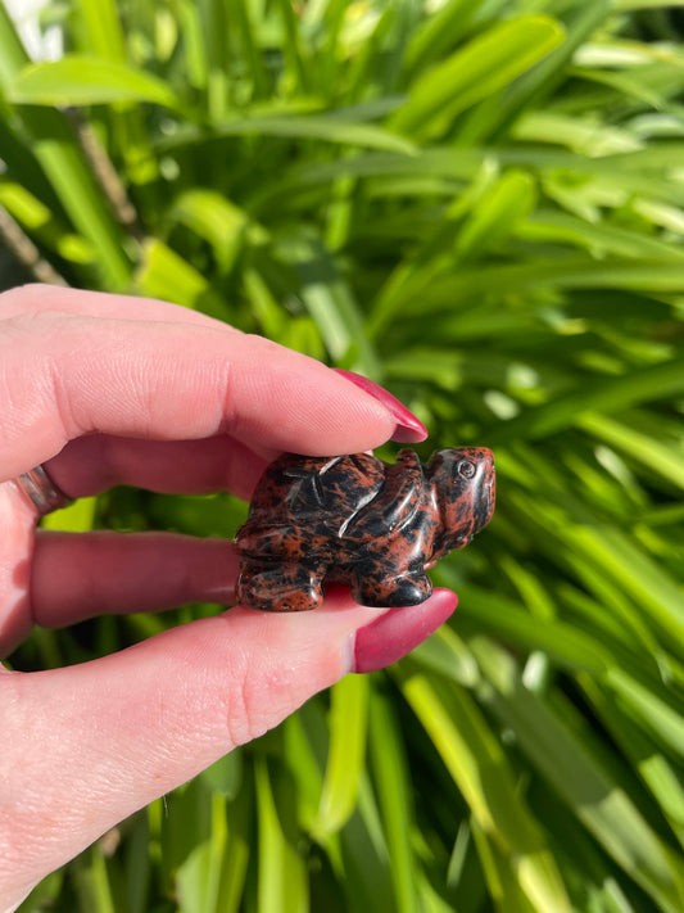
Q1. Report the depth value at the brown and black stone located at <359, 527>. Give it in millimetres.
A1. around 159 mm

Q2. Estimate depth: the silver ring located at <41, 491>. Give it in millimetres.
A2. around 191 mm

Q3. Measure the straight-line distance from the silver ring located at <41, 491> to the brown and black stone located at <359, 527>. Give it in millimetres.
A3. around 70 mm

Q4. Need depth of the surface at <162, 416> from the camera. Give it in millimetres.
A4. around 174 mm

Q5. Going by depth from the camera, is the surface at <356, 650> the nearer one relative to the surface at <99, 17>? Answer yes or no.
A5. yes

